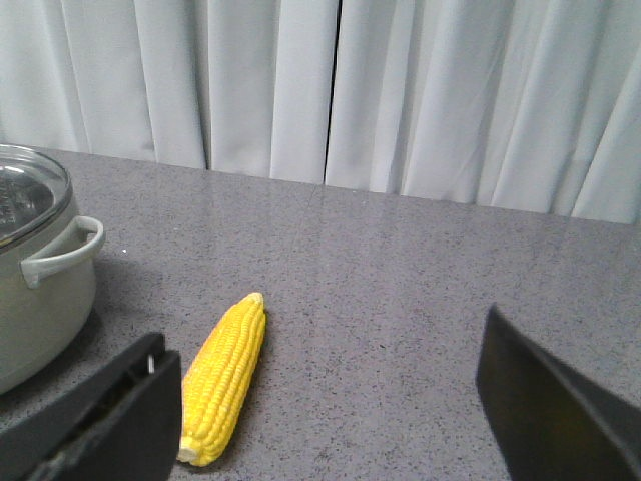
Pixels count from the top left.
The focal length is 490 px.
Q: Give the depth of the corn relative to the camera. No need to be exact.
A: 38 centimeters.
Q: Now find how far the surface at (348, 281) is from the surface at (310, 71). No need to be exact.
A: 32 centimeters.
